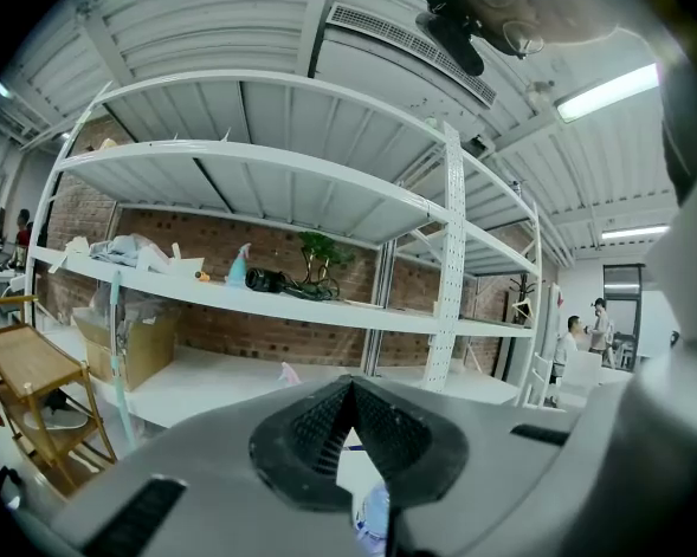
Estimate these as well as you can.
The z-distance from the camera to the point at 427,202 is 59 cm.
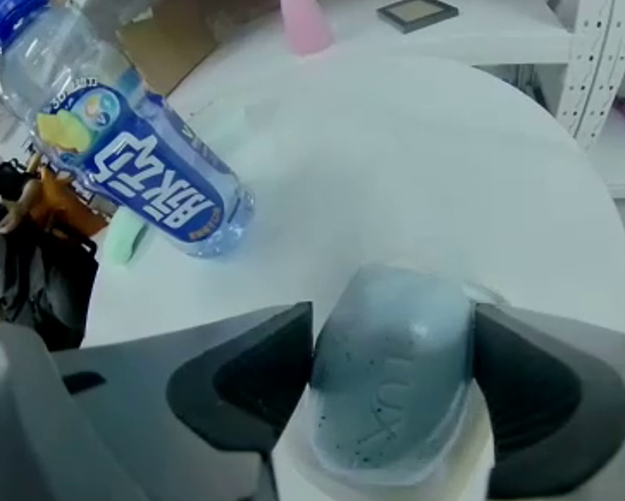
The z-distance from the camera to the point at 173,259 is 24 cm.
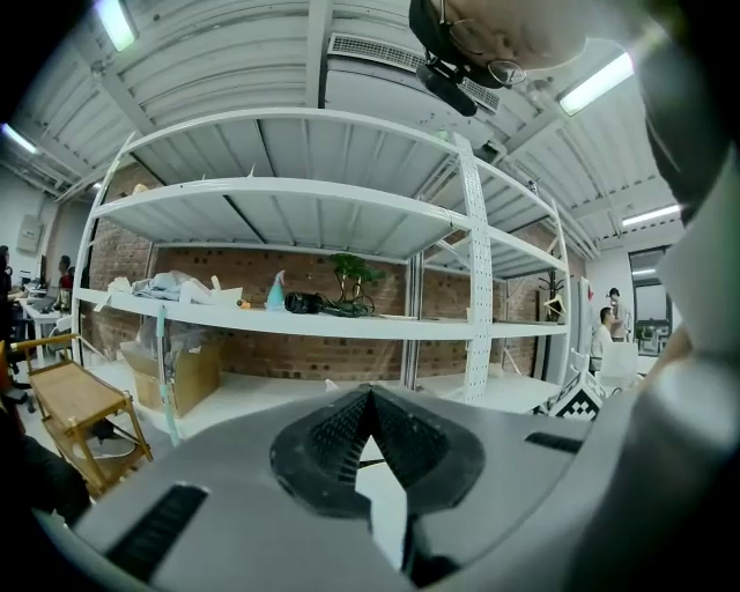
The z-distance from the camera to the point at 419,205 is 55 cm.
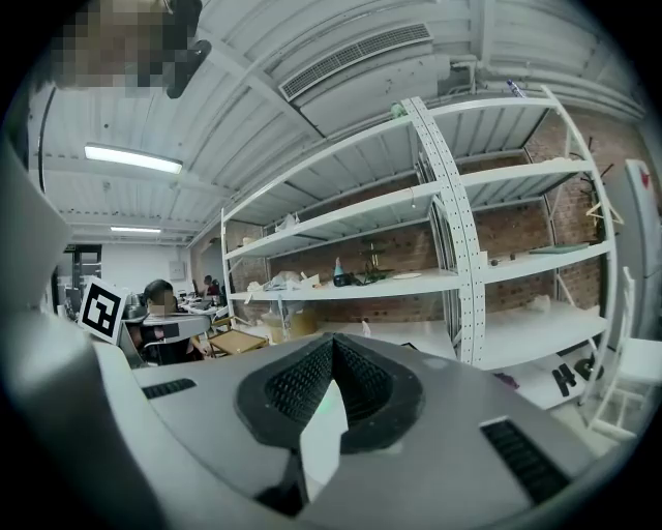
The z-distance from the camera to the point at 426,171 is 107 cm.
